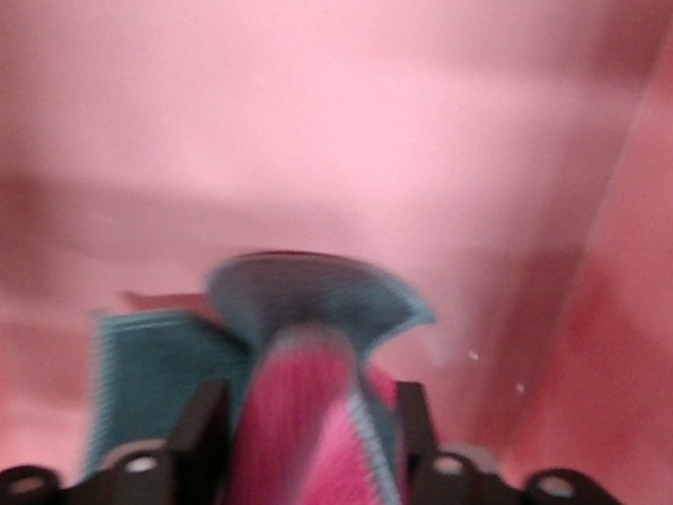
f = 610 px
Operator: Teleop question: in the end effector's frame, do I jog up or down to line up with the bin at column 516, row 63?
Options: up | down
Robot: up
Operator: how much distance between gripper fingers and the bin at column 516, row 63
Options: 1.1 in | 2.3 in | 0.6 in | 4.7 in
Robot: 4.7 in
